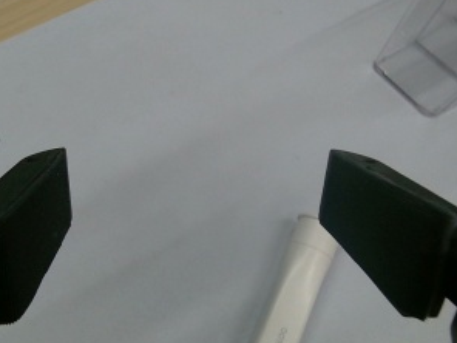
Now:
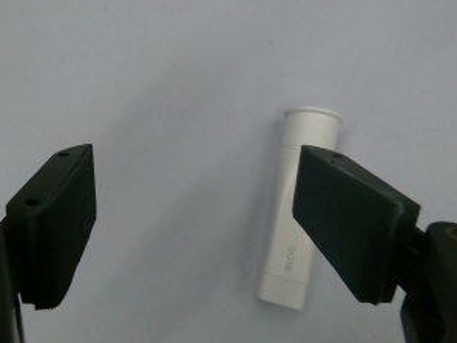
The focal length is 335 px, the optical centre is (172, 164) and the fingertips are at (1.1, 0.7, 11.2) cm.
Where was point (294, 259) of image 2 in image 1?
[284, 339]
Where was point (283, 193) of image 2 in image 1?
[285, 281]
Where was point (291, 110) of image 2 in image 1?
[305, 215]
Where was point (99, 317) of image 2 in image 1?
out of view
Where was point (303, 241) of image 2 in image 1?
[295, 326]
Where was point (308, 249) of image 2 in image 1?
[297, 334]
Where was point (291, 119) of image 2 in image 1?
[303, 222]
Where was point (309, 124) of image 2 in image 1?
[318, 230]
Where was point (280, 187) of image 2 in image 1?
[283, 276]
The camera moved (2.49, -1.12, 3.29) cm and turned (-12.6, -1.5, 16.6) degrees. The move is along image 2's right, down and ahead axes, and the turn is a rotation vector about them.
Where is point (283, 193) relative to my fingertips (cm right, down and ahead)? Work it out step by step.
Same point in image 1: (285, 281)
Lens distortion: small
Without the rotation = (285, 281) rotated by (12.6, 1.5, -16.6) degrees = (308, 168)
Shift in x = 308 - 283 = 25 px
Pixels from centre = 308 - 172 = 136 px
Depth = (focal length * move right - pixels from centre * move ahead) / shift = (335 * 2.49 - 136 * 3.29) / 25 = (834.15 - 447.44) / 25 = 386.71 / 25 = 15.5 cm
Right of the camera = (x - centre x) * depth / focal length = (283 - 172) * 15.5 / 335 = 5.1 cm
Down from the camera = (y - centre y) * depth / focal length = (193 - 164) * 15.5 / 335 = 1.3 cm
Offset = (right, down, depth) - fingertips = (5.1, 1.3, 15.5) - (1.1, 0.7, 11.2) = (4.0, 0.6, 4.3) cm
Between the fingers? no
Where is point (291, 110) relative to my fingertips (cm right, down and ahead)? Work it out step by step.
Same point in image 1: (305, 215)
Lens distortion: small
Without the rotation = (305, 215) rotated by (12.6, 1.5, -16.6) degrees = (314, 100)
Shift in x = 314 - 291 = 23 px
Pixels from centre = 314 - 172 = 142 px
Depth = (focal length * move right - pixels from centre * move ahead) / shift = (335 * 2.49 - 142 * 3.29) / 23 = (834.15 - 467.18) / 23 = 366.97 / 23 = 16.0 cm
Right of the camera = (x - centre x) * depth / focal length = (291 - 172) * 16.0 / 335 = 5.7 cm
Down from the camera = (y - centre y) * depth / focal length = (110 - 164) * 16.0 / 335 = -2.6 cm
Offset = (right, down, depth) - fingertips = (5.7, -2.6, 16.0) - (1.1, 0.7, 11.2) = (4.6, -3.3, 4.8) cm
Between the fingers? no
